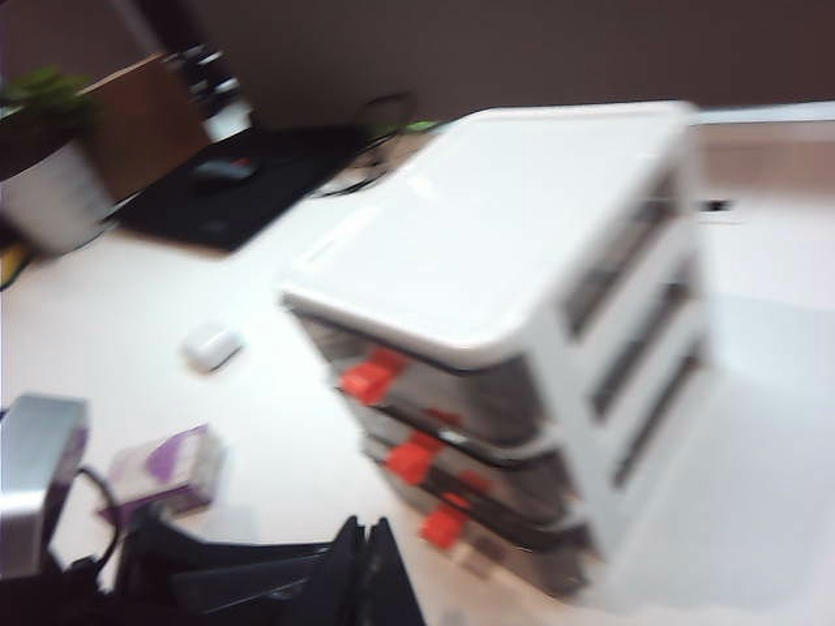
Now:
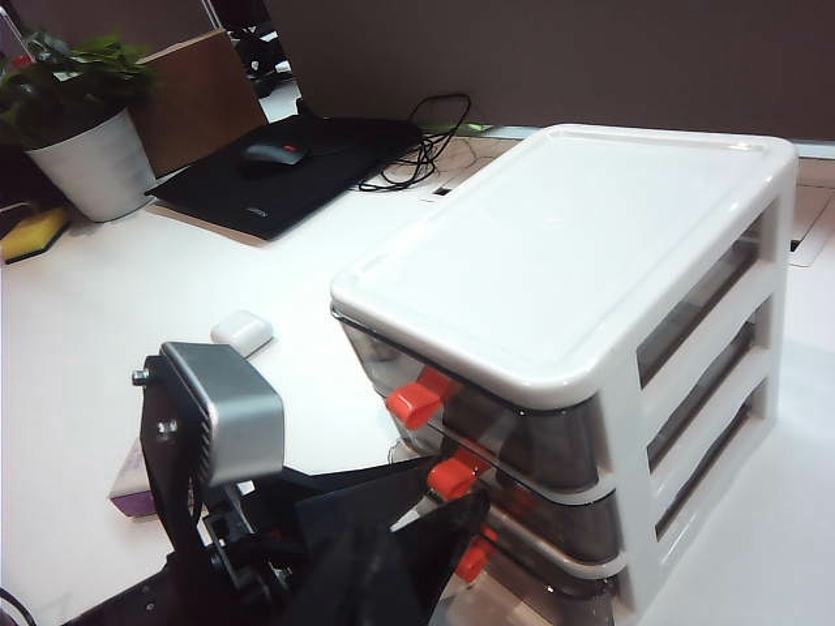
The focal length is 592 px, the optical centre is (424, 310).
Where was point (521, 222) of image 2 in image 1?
[453, 202]
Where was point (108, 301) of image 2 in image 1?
[73, 332]
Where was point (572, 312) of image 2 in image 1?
[500, 278]
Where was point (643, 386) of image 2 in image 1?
[573, 341]
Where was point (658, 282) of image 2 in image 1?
[576, 241]
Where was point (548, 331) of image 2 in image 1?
[479, 298]
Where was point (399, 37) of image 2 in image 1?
[338, 42]
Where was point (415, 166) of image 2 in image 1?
[368, 168]
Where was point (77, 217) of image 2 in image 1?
[37, 250]
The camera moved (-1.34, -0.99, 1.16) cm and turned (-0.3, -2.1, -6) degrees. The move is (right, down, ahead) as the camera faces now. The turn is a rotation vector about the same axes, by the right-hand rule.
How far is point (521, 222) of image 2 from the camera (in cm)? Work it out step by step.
Same point in image 1: (453, 202)
Lens distortion: small
With the camera's turn undone = (453, 202) rotated by (0.3, 2.1, 6) degrees = (486, 203)
Shift in x = 486 - 521 = -35 px
Pixels from centre = 486 - 424 = 62 px
Depth = (focal length * move right - pixels from centre * move ahead) / shift = (592 * (-1.34) - 62 * 1.16) / (-35) = (-793.28 - 71.92) / (-35) = -865.2 / (-35) = 24.7 cm
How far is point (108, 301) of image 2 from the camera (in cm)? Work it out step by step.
Same point in image 1: (73, 332)
Lens distortion: small
With the camera's turn undone = (73, 332) rotated by (0.3, 2.1, 6) degrees = (101, 294)
Shift in x = 101 - 108 = -7 px, too small to triangulate
Depth by eye ~ 68.8 cm
